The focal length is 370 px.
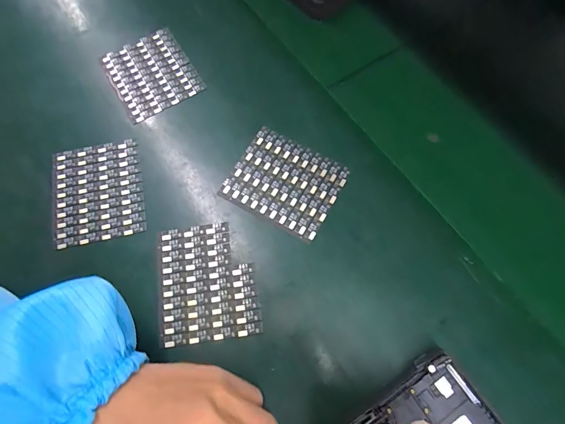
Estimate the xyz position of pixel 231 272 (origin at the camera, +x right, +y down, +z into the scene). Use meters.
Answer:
(-0.044, 0.052, 0.315)

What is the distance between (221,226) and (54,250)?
5.90 inches

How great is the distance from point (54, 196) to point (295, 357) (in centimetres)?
26.3

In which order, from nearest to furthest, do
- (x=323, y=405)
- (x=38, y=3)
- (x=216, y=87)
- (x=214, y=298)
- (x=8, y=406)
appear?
(x=8, y=406) < (x=323, y=405) < (x=214, y=298) < (x=216, y=87) < (x=38, y=3)

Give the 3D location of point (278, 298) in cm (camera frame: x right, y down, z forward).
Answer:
(-0.4, 7.3, 30.8)

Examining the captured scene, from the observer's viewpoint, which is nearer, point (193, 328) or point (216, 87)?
point (193, 328)

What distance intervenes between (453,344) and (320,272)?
4.59 inches

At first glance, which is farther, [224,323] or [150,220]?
[150,220]

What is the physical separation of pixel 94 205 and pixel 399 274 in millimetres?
280

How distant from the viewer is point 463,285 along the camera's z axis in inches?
12.00

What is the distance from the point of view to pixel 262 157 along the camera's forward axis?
1.153 ft

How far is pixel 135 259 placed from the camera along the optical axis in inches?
12.62

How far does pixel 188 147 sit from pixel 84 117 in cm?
11.6

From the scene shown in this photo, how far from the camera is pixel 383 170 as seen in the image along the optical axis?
0.35 meters

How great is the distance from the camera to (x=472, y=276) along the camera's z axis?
307 millimetres

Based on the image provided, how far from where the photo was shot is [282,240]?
326 millimetres

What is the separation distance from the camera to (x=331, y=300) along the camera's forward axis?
305 millimetres

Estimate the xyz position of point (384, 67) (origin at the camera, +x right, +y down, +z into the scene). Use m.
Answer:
(0.113, -0.161, 0.409)

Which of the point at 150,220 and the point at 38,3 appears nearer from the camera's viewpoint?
the point at 150,220

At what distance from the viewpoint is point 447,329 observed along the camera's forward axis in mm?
290

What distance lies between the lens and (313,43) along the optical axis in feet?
1.30

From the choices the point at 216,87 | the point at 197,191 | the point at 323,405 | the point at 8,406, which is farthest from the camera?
the point at 216,87

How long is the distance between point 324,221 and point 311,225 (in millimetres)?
13
